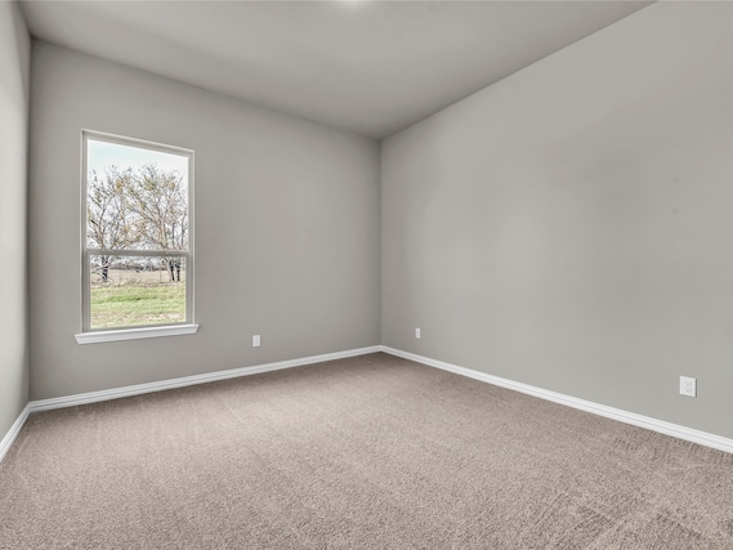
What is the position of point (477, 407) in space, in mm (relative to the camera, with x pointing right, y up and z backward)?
(867, -1039, -2904)

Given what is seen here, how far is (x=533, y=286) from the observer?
3.18m

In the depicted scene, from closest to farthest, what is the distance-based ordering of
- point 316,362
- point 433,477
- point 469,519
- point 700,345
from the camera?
point 469,519 < point 433,477 < point 700,345 < point 316,362

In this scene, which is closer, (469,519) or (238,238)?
(469,519)

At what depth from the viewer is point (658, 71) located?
7.97ft

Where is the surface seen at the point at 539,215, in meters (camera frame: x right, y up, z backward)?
(1.46, 0.50, -3.14)

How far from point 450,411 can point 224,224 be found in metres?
2.70

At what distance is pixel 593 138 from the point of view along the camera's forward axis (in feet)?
9.11

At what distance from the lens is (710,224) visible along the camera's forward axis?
2233 mm

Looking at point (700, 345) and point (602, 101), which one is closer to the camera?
point (700, 345)

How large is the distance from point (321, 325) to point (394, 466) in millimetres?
2530

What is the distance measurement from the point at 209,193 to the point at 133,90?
1013mm

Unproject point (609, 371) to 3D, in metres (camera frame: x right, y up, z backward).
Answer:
(1.78, -0.70, -2.69)

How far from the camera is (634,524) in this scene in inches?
60.7

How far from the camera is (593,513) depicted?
162cm

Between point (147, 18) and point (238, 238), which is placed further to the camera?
point (238, 238)

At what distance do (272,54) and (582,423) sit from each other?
12.0 ft

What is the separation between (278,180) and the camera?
4.07 m

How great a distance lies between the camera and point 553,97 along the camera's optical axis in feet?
9.91

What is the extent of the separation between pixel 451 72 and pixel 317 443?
10.5 feet

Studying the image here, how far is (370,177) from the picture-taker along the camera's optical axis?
485 cm

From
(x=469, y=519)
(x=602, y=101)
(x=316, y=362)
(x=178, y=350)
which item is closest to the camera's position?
(x=469, y=519)

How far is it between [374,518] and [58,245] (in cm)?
303
